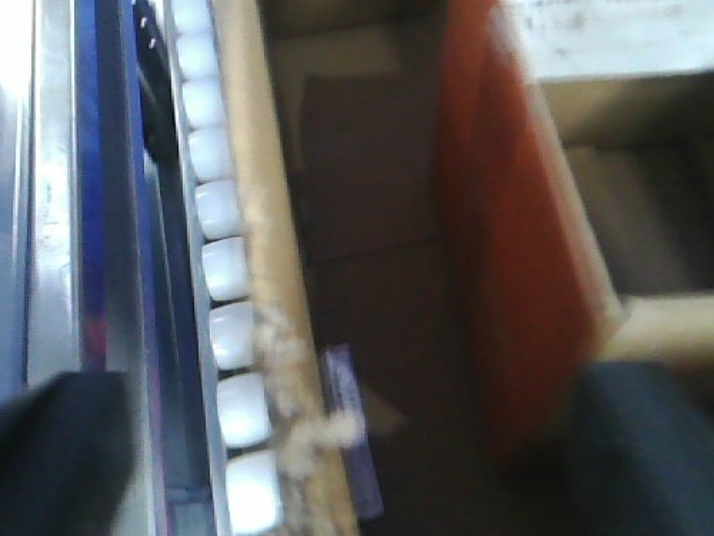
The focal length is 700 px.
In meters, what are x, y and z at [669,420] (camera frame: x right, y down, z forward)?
(0.038, 0.018, 0.088)

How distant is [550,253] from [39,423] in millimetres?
119

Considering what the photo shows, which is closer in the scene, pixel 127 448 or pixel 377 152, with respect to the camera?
pixel 127 448

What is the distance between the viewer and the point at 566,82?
283mm

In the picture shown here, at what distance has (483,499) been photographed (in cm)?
28.3

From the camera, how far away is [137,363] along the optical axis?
329 millimetres

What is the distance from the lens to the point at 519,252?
20.1 centimetres

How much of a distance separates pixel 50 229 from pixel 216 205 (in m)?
0.090

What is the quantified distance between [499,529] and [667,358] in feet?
0.490

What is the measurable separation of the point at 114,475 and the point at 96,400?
0.44 inches

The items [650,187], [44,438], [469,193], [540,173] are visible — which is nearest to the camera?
[44,438]

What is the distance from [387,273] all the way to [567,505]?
0.392 ft

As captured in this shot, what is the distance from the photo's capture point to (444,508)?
0.926 ft

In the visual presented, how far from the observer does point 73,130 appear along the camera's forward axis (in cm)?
37.2

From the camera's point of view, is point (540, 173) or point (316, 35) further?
point (316, 35)

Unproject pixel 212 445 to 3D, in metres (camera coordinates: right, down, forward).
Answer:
(-0.057, 0.070, 0.285)

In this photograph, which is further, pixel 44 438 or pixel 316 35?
pixel 316 35

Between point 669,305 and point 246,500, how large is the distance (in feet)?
0.610

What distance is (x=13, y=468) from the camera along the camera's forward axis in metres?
0.083

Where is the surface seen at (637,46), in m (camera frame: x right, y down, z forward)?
(0.107, -0.084, 0.266)

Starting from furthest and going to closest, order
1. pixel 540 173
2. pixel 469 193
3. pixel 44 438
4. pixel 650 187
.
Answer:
pixel 650 187
pixel 469 193
pixel 540 173
pixel 44 438

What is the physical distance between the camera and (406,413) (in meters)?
0.298

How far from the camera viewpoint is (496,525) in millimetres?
279
